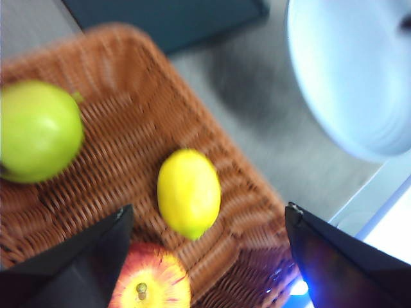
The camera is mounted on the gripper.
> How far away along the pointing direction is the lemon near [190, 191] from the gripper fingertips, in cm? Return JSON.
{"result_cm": 10.2}
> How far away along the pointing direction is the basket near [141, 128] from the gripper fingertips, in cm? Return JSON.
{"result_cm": 18.8}
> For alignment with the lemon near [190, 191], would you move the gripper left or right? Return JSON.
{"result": "left"}
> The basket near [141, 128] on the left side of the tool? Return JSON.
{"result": true}
